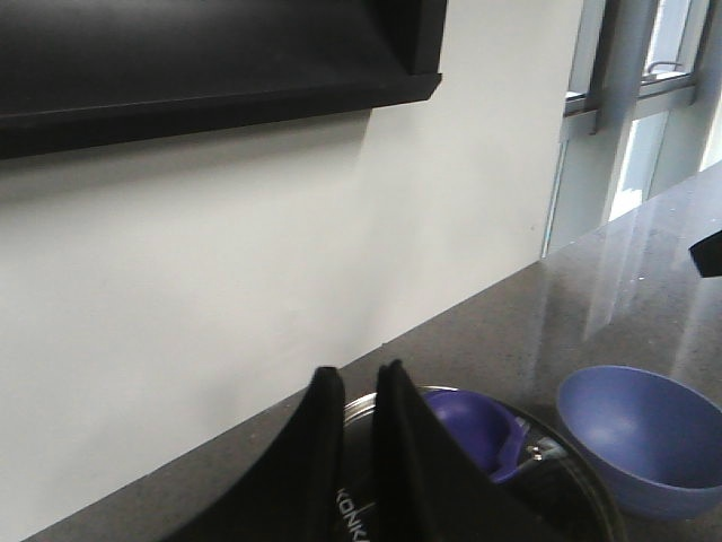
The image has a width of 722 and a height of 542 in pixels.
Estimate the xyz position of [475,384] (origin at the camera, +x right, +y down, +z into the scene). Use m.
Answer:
(0.122, 0.146, 0.598)

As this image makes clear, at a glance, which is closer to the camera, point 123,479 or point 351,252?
point 123,479

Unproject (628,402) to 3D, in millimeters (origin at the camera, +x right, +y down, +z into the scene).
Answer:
(244, 141, 513)

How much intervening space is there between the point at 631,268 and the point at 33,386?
80.9cm

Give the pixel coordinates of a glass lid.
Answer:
(529,475)

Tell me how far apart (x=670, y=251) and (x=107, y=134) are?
2.975 ft

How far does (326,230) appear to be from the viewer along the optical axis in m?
0.539

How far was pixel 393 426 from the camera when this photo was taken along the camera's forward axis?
0.099m

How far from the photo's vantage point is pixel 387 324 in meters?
0.666

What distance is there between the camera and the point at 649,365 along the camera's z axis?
2.117 ft

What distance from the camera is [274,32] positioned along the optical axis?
1.235 ft

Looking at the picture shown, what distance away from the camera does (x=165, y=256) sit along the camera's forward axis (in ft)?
1.389

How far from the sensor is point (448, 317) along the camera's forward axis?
2.358ft

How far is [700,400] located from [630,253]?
46.7 centimetres

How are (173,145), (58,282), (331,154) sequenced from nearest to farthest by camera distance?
(58,282), (173,145), (331,154)

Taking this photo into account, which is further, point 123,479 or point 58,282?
point 123,479

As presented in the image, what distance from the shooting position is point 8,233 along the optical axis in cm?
34.3

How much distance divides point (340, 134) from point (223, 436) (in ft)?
1.474
